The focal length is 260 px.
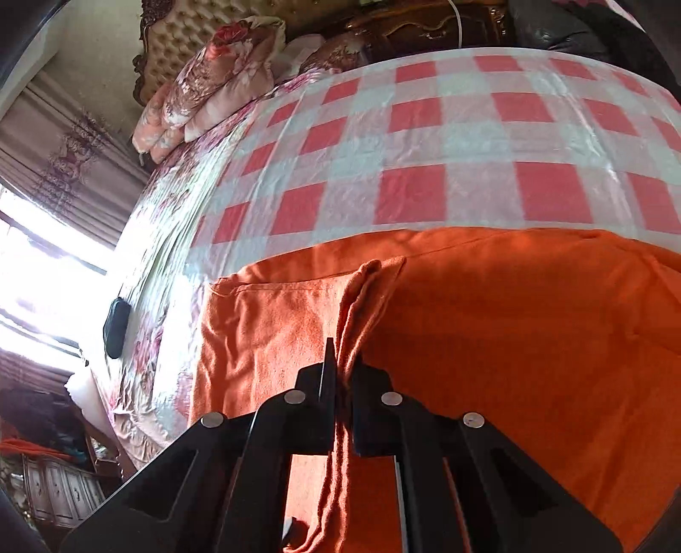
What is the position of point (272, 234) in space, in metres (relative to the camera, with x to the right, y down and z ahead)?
(-0.069, -0.048, 0.254)

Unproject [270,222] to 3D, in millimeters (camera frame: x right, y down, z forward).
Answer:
(-75, -63, 263)

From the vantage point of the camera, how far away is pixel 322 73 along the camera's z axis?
67.1 cm

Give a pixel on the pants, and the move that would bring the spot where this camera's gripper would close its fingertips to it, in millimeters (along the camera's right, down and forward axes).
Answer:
(511,340), offset (85, -7, -18)

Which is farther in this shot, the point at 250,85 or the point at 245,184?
the point at 250,85

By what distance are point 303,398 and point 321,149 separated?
0.268 metres

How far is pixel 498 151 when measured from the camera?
164 mm

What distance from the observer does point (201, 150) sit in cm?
93.6

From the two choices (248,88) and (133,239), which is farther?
(133,239)

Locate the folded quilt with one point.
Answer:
(213, 72)

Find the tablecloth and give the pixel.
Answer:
[426, 141]

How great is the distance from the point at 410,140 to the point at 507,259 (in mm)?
155

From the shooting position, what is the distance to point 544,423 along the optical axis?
3.52 inches

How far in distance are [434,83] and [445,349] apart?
0.951ft

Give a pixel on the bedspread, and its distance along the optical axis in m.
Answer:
(170, 238), 0.707 m

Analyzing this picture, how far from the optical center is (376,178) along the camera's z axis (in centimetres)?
21.3

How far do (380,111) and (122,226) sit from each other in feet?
8.255

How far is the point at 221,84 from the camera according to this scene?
0.755 metres

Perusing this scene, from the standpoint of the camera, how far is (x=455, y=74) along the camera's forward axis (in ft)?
0.713

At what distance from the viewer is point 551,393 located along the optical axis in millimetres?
93

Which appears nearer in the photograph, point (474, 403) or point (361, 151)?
point (474, 403)
